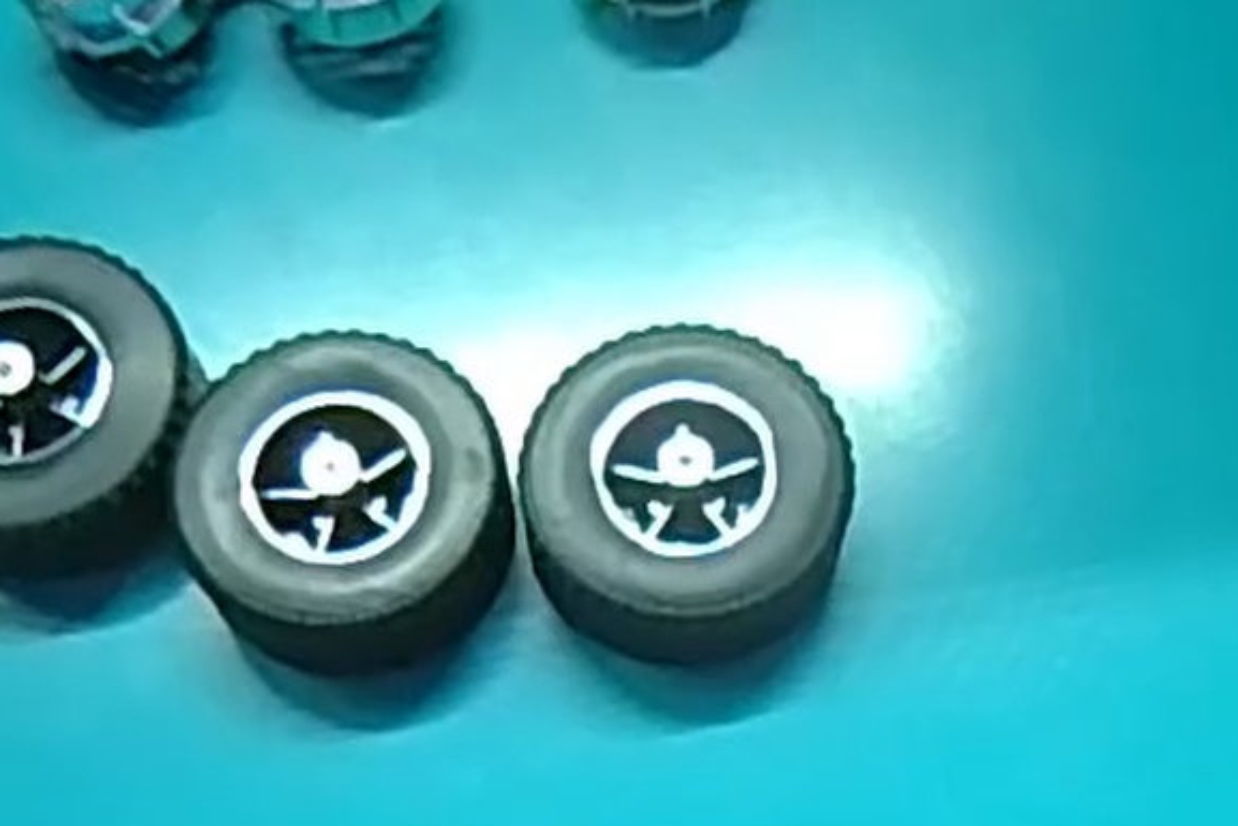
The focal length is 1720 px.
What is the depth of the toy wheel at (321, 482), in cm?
20.2
